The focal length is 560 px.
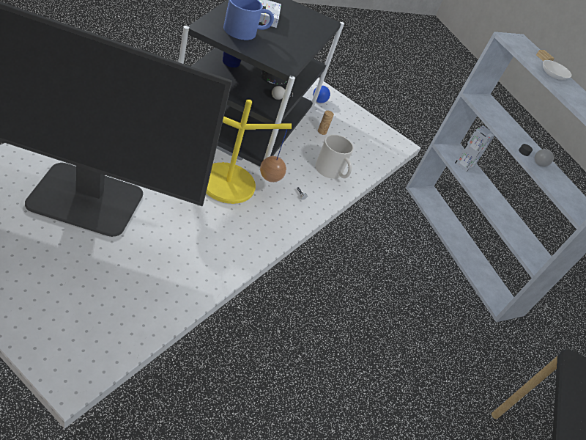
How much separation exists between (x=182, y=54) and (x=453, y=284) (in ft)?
5.61

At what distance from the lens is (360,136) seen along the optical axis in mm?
1777

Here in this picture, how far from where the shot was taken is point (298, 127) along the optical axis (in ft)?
5.63

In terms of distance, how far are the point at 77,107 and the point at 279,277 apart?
1356 millimetres

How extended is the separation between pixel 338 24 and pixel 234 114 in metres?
0.39

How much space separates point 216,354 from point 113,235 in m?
0.90

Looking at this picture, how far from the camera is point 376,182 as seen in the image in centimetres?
164.3

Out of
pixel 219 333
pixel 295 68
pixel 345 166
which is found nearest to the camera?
pixel 295 68

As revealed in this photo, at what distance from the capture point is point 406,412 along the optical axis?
205.9 cm

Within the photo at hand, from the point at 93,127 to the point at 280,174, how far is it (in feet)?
1.52

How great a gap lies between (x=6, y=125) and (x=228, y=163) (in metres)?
0.53

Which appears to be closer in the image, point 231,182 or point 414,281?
point 231,182

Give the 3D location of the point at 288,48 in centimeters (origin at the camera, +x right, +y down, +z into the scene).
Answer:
(-1.2, -43.7, 143.3)

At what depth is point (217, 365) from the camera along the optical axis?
1.98 metres

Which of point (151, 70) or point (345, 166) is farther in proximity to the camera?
point (345, 166)

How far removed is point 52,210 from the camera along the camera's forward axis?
1232 mm

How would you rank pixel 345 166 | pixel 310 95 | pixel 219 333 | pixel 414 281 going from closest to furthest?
1. pixel 345 166
2. pixel 310 95
3. pixel 219 333
4. pixel 414 281

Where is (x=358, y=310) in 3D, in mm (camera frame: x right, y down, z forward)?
(271, 374, 2328)

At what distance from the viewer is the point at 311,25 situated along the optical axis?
1558mm

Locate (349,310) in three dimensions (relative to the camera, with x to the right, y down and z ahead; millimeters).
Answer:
(230, 371, 2314)

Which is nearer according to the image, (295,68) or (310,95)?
(295,68)

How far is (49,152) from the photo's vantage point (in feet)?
3.96

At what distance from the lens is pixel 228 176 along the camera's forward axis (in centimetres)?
143.0
